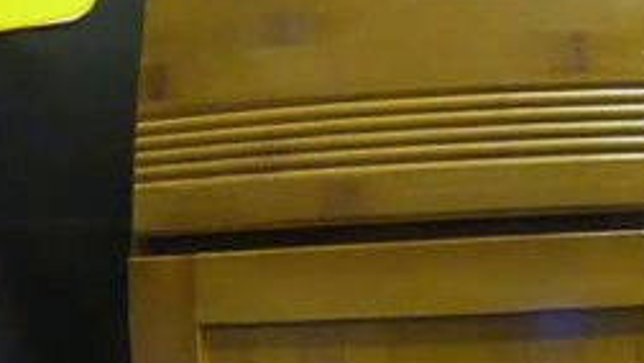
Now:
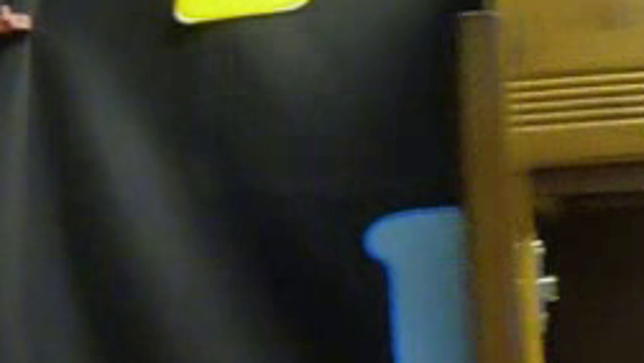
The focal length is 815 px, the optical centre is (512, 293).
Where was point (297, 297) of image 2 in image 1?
[59, 342]
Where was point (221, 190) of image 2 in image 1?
out of view
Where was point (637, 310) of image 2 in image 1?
out of view
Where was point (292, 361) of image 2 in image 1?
out of view
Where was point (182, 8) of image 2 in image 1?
out of view
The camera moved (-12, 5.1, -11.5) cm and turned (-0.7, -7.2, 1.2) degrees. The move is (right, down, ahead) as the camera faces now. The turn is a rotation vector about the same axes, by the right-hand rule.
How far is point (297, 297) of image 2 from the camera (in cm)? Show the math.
In image 1: (59, 342)
Lens distortion: too large to triangulate
Depth: about 91.7 cm
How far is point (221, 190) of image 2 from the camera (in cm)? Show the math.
In image 1: out of view, so can't triangulate
Depth: about 91.6 cm
